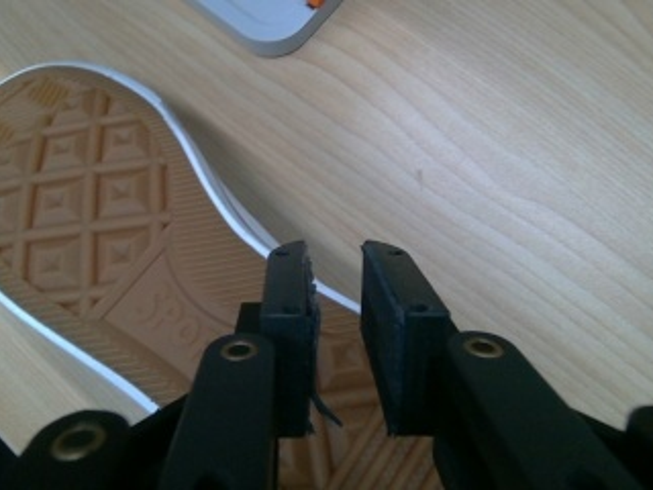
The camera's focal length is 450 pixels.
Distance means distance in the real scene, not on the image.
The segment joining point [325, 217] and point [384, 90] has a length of 7.0 cm.
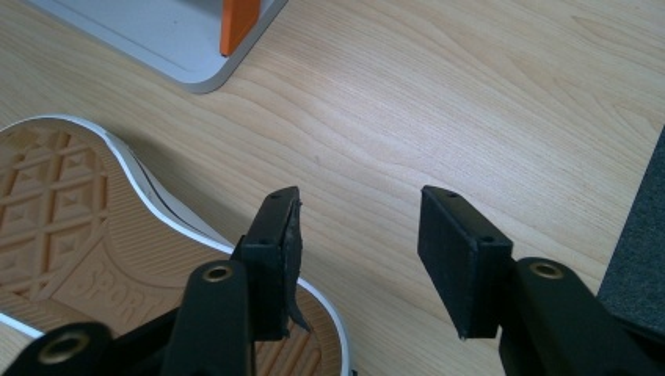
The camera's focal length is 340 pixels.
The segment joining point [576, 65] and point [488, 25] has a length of 6.6 cm.
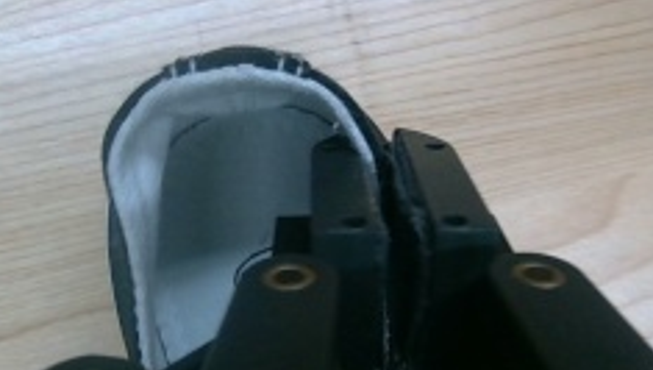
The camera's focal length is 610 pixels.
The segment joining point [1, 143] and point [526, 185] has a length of 13.8 cm.
